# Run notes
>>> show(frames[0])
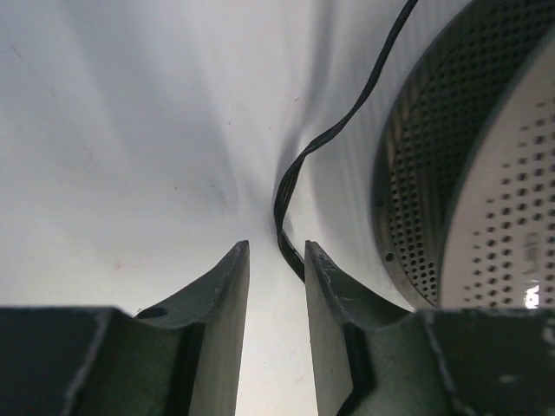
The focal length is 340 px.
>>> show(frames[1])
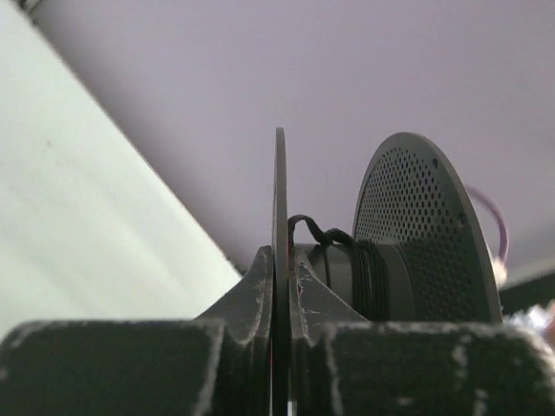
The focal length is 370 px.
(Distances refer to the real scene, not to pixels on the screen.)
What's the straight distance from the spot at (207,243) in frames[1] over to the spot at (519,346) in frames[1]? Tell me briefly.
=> Somewhere around 0.815 m.
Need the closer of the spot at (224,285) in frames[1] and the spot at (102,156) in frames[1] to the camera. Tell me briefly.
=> That's the spot at (102,156) in frames[1].
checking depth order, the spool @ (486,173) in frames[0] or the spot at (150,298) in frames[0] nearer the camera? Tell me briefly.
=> The nearer one is the spool @ (486,173) in frames[0].
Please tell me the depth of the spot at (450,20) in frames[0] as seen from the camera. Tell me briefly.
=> Roughly 0.137 m from the viewpoint.
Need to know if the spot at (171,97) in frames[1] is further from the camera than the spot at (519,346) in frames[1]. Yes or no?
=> yes
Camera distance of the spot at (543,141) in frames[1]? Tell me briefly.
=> That's 0.735 m.
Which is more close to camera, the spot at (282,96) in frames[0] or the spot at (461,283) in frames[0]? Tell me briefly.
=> Going with the spot at (461,283) in frames[0].
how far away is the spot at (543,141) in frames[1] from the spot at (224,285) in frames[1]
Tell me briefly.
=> Close to 0.727 m.
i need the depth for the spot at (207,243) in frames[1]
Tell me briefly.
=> Maybe 0.826 m.
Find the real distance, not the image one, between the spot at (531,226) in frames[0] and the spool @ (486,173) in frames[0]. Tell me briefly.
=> Roughly 0.024 m in a straight line.
